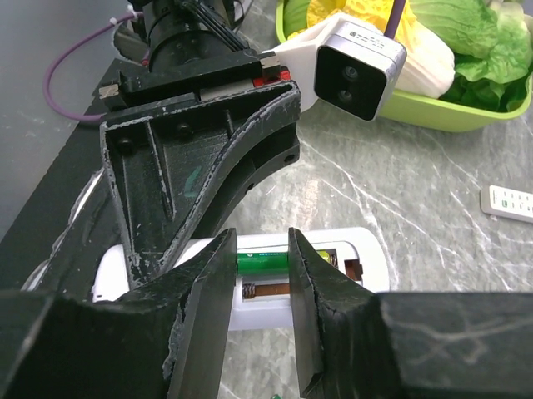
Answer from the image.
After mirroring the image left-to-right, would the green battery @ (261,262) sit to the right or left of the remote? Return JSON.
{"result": "right"}
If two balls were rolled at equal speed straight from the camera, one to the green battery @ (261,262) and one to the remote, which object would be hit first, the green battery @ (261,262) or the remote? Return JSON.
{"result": "the green battery"}
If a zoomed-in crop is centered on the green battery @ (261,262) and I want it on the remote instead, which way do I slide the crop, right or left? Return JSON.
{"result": "right"}
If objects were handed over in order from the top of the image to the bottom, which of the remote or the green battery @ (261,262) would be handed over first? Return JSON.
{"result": "the remote"}
